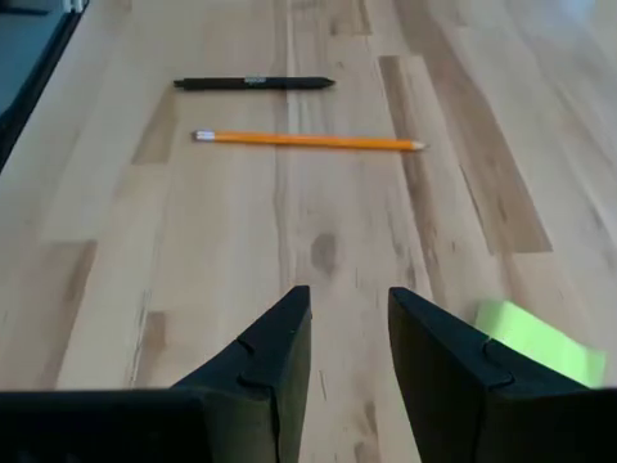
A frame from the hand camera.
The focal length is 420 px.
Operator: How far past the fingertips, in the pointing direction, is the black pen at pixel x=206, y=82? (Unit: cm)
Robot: Close to 30.4 cm.
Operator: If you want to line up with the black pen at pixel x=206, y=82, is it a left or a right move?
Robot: Left, no doubt.
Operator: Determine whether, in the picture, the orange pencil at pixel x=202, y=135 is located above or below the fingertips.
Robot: The orange pencil at pixel x=202, y=135 appears above the fingertips in the picture.
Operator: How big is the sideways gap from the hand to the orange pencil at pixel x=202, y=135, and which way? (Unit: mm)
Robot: Just about 104 mm to the left.
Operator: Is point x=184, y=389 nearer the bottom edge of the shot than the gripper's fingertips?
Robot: Yes.
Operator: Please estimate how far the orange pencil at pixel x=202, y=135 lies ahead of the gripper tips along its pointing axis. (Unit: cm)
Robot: 25.3 cm from the fingertips.
